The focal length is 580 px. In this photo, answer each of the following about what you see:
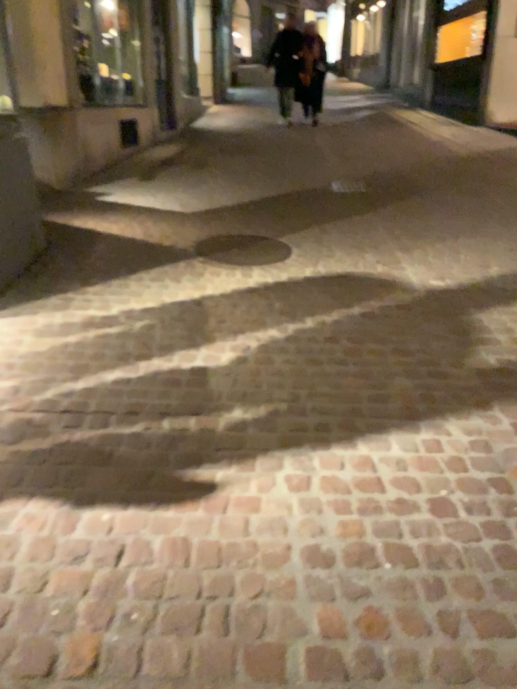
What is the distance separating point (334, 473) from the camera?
1.98 meters

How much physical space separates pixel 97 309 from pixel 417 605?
223cm

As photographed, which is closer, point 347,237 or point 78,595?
point 78,595

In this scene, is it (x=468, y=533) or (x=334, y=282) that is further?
(x=334, y=282)

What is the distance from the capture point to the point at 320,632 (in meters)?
1.44

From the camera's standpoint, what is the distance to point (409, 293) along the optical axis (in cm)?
347

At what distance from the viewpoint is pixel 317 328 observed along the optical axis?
301 cm

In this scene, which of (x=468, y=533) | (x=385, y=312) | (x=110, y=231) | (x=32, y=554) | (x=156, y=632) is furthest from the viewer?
(x=110, y=231)

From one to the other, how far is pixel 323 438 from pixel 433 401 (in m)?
0.55

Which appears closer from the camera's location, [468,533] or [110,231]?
[468,533]

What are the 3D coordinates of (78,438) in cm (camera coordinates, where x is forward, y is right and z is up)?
(213, -66, -38)

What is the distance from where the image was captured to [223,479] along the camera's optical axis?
194cm

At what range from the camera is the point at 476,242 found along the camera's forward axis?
4.25 metres

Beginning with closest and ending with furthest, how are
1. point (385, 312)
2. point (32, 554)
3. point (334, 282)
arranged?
point (32, 554), point (385, 312), point (334, 282)

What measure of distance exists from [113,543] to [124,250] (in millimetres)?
2784

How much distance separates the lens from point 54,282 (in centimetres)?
353

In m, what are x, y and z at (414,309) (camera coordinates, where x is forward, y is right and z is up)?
(3.25, 0.89, 0.15)

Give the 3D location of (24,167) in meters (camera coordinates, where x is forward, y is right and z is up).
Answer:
(3.55, -1.43, 1.05)

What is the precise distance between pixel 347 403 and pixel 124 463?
36.4 inches

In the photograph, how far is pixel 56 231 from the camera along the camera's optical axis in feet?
14.4

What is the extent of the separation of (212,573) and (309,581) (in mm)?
268

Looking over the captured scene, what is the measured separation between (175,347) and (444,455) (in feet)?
4.37

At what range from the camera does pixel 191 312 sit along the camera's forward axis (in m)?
3.15
